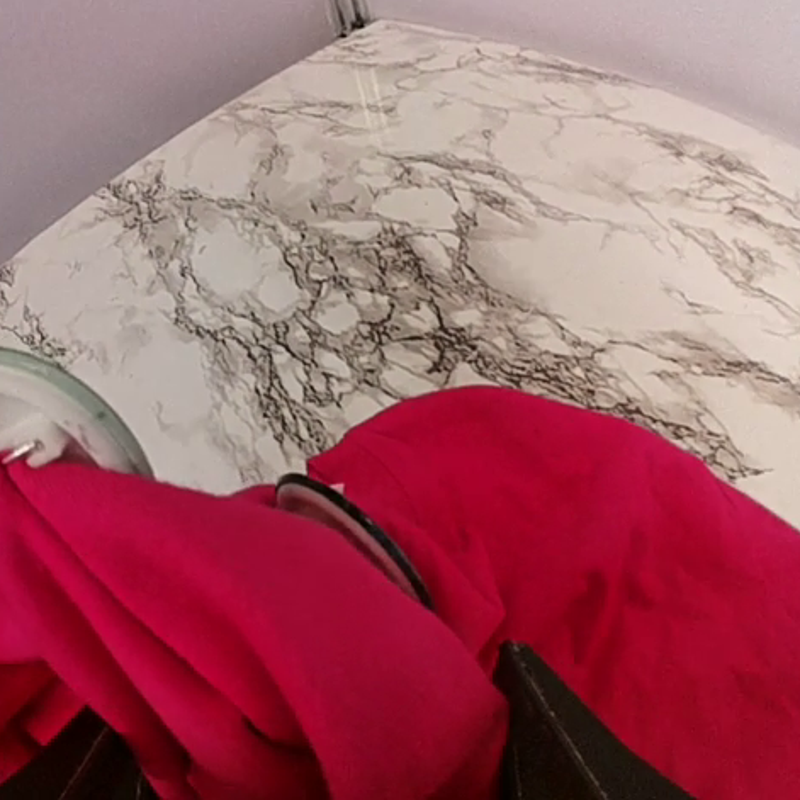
**Question:** Q: in the gripper frame, how should the end effector translate to align with the red cloth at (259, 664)?
1. left by 1 cm, up by 3 cm
2. left by 1 cm, down by 3 cm
**Answer:** 1

